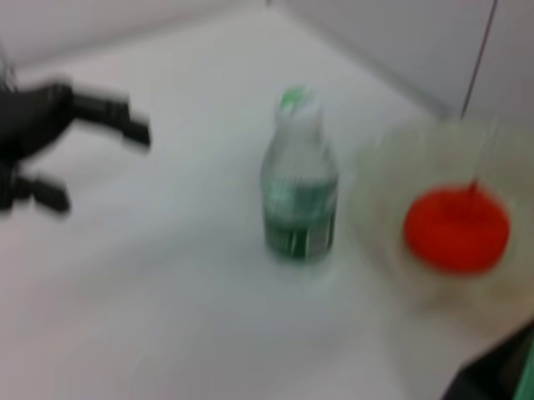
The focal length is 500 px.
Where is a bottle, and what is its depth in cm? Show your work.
Pixel: (299, 171)
Edges: (261, 173), (337, 173)
Size in pixels = 337 - 261 = 76 px
True size ≈ 5.6 cm
Distance from the camera = focal length · true size / size in pixels = 500 · 5.6 / 76 = 36.8 cm
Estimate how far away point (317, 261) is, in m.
0.429
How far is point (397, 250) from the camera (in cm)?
43.7
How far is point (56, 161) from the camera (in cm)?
52.7
